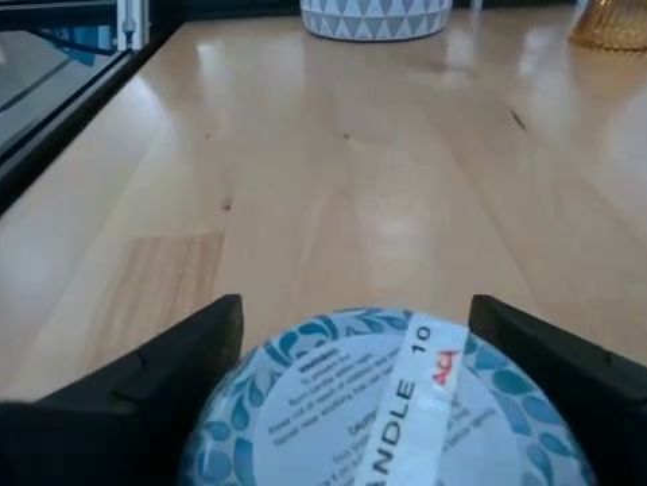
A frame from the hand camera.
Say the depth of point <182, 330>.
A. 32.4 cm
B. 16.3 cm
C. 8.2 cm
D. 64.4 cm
C
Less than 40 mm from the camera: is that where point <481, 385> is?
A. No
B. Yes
A
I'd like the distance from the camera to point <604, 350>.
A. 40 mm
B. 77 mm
B
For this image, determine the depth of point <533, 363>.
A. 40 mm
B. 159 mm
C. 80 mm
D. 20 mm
C
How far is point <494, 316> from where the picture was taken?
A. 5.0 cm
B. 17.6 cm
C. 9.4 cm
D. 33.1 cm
C
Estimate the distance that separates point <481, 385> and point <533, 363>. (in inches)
0.7 in
